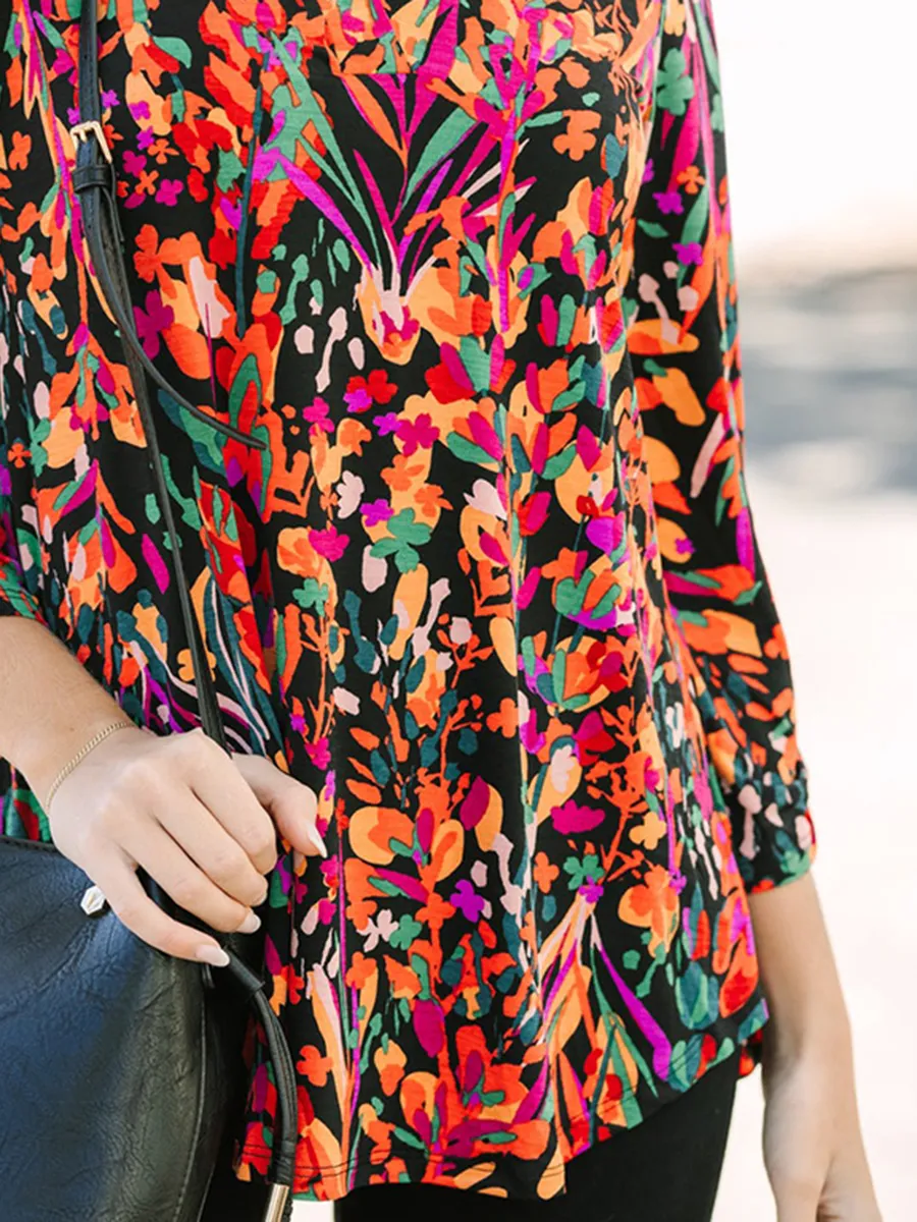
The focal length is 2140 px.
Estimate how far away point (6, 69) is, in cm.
102.6
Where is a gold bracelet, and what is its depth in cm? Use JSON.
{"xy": [84, 756], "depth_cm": 98.5}
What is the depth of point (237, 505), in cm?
105.4
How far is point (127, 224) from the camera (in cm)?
100.9
